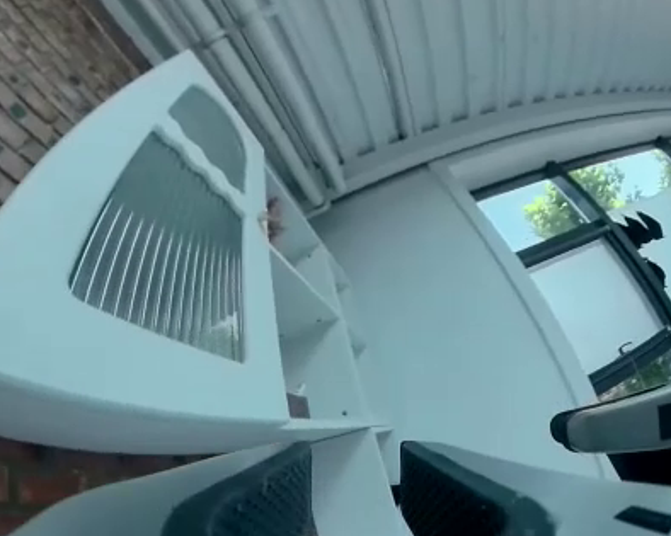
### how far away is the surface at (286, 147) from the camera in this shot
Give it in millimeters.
1254 mm

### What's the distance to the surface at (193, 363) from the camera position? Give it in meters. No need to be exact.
0.19 m

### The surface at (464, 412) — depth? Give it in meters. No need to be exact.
0.83 m

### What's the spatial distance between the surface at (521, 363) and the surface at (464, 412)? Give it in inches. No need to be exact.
13 in

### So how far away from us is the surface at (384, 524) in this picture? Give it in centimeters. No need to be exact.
41 cm

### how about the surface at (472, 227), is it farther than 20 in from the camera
yep

